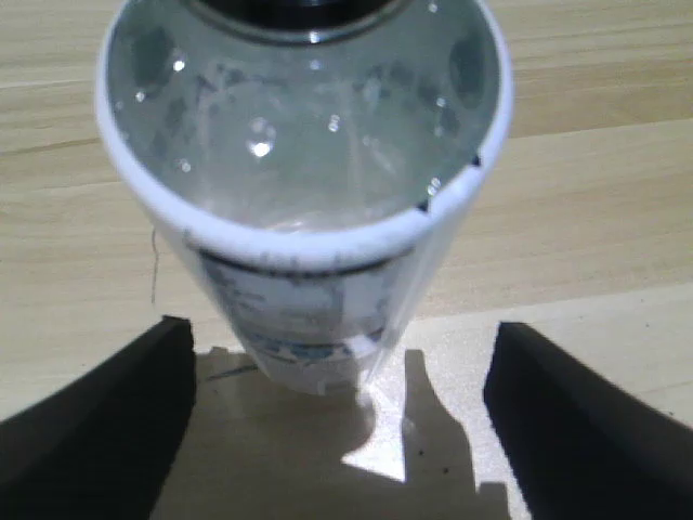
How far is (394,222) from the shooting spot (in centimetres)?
7.1

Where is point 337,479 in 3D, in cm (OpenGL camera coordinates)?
(-0.3, -8.8, -19.7)

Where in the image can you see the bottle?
[309, 195]

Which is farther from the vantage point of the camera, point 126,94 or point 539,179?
point 539,179

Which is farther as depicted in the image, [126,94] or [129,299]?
[129,299]

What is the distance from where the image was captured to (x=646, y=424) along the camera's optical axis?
0.08 metres

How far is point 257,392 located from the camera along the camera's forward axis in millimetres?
209

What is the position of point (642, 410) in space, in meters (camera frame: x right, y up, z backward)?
(0.046, -0.026, -0.083)

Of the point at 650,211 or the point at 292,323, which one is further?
the point at 650,211

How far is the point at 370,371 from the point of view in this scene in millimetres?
185

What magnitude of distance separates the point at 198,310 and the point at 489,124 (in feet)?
0.56

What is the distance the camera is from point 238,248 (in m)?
0.07

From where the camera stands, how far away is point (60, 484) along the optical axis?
2.63 inches

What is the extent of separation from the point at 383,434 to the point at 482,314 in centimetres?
6.4

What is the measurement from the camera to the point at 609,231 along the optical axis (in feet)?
0.79

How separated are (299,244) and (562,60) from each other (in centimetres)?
25.9

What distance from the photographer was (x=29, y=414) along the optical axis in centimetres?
7.9

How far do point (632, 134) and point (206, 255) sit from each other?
250 millimetres
